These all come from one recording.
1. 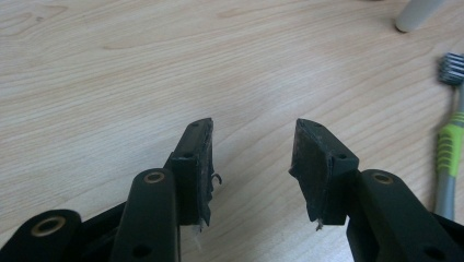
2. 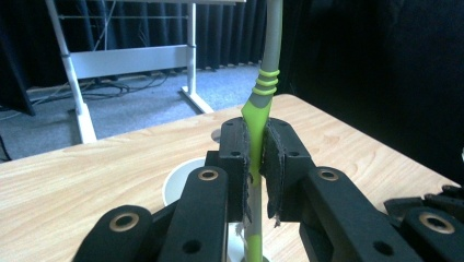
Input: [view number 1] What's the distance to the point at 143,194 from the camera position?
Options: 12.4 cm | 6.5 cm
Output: 6.5 cm
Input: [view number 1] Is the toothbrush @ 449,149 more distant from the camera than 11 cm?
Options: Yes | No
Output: Yes
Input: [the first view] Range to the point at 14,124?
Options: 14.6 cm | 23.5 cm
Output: 14.6 cm
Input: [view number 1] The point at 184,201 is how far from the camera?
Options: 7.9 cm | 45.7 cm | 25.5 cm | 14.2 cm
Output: 7.9 cm
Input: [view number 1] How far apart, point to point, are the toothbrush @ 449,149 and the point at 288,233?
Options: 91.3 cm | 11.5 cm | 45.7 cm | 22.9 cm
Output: 11.5 cm
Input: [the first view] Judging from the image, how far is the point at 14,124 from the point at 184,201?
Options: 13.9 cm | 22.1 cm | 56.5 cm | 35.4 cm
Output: 13.9 cm
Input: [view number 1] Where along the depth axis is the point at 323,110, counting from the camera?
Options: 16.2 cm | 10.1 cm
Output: 16.2 cm
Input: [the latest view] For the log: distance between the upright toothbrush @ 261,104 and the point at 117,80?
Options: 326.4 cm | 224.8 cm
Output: 224.8 cm
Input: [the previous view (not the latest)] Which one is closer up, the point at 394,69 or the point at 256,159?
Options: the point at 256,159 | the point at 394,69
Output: the point at 256,159
